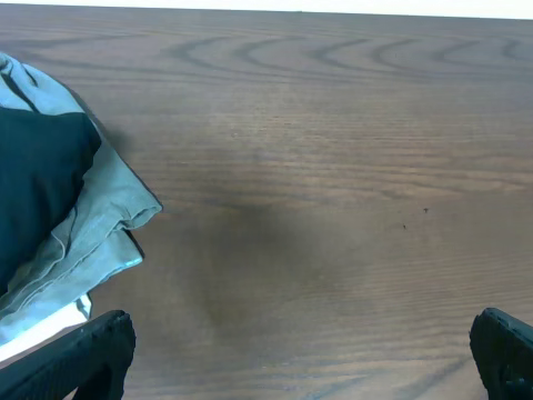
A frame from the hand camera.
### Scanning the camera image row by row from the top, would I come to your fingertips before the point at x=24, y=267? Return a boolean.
False.

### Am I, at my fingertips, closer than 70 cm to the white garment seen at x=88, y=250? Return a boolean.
True

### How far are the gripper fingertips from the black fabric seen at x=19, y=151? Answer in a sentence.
The distance separating the black fabric seen at x=19, y=151 from the fingertips is 27.9 cm.

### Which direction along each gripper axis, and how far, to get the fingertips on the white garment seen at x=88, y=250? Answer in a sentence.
The TCP reaches the white garment seen at x=88, y=250 after a tool-frame translation of 19.5 cm left, 11.1 cm down and 20.0 cm forward.

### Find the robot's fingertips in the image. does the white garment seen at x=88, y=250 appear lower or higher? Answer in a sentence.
The white garment seen at x=88, y=250 is higher in the image.

